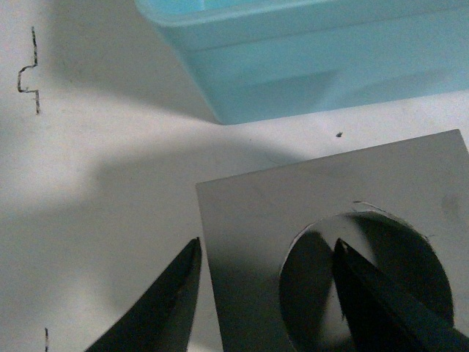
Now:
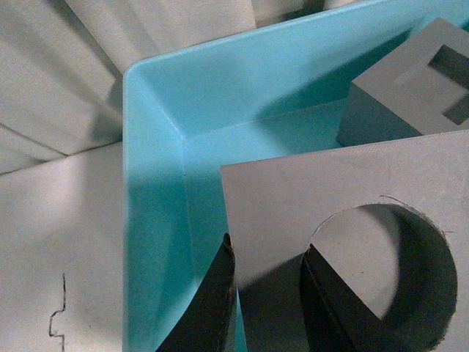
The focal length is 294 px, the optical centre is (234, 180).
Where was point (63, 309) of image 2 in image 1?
[34, 67]
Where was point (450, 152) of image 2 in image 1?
moved
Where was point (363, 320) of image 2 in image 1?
on the gripper
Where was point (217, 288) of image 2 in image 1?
on the gripper
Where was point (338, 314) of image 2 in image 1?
on the gripper
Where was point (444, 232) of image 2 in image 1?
moved
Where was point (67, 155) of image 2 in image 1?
out of view
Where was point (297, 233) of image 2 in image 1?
moved
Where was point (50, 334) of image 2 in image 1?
[20, 93]
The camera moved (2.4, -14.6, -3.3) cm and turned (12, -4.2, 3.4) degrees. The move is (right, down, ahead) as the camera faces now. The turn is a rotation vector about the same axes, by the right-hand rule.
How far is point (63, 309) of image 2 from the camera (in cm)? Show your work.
Same point in image 1: (34, 67)
Lens distortion: small
Without the rotation = (34, 67) rotated by (-12, 4.2, -3.4) degrees = (69, 147)
Shift in y = 147 − 309 = -162 px
Pixels from centre = 147 − 180 = -33 px
Depth = (focal length × move down − pixels from centre × move ahead) ÷ shift = (294 × (-14.6) − (-33) × (-3.3)) ÷ (-162) = (-4292.4 − 108.9) ÷ (-162) = -4401.3 ÷ (-162) = 27.2 cm
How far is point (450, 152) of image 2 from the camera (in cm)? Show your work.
Same point in image 1: it moved, so can't triangulate
Depth ≈ 9.1 cm
